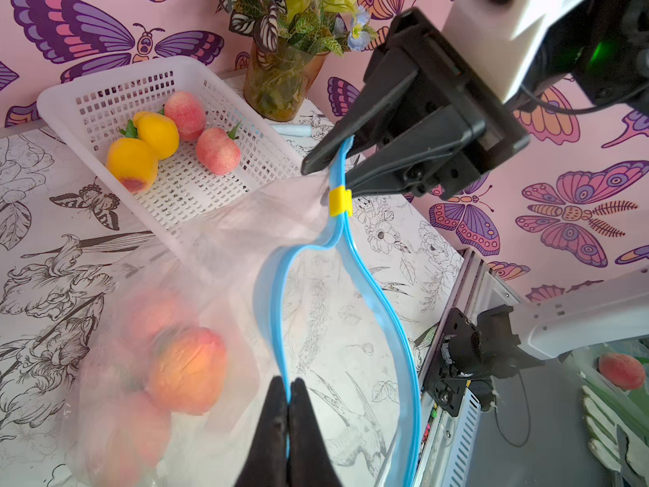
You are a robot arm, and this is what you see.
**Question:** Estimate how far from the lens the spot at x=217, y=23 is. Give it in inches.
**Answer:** Approx. 21.8 in

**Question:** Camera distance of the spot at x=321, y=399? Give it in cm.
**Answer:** Approx. 40.9 cm

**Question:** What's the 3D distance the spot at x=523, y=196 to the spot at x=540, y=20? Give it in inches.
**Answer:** Approx. 24.5 in

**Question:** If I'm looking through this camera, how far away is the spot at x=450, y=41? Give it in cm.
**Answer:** Approx. 17.3 cm

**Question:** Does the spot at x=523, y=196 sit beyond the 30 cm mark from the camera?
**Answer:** Yep

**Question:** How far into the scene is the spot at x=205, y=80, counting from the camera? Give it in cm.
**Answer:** Approx. 45.6 cm

